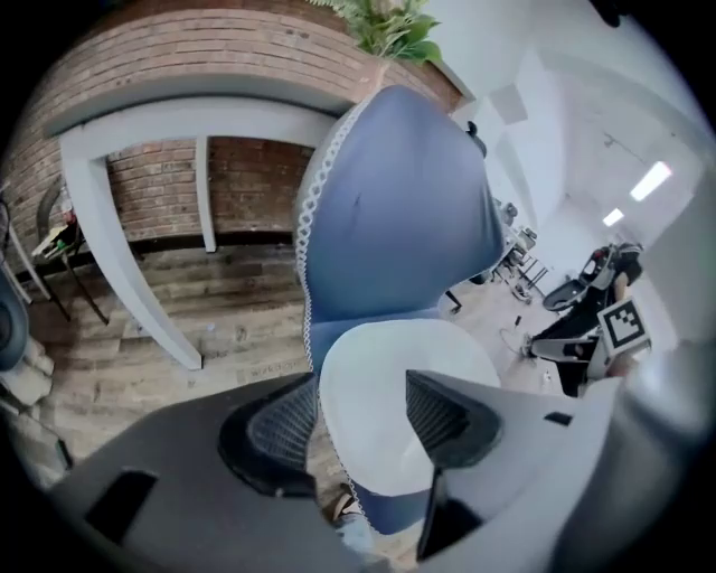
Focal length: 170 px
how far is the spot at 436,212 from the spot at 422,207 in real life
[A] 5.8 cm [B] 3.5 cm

[B]

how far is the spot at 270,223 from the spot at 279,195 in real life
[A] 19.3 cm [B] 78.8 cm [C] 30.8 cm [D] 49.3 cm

[A]

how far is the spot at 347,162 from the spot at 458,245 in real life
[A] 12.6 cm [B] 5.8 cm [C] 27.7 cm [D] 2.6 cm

[C]

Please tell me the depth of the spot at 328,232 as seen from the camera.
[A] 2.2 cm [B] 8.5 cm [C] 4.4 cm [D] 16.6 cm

[D]

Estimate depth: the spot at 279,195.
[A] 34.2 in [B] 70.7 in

[A]

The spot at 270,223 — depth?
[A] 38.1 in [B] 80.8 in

[A]

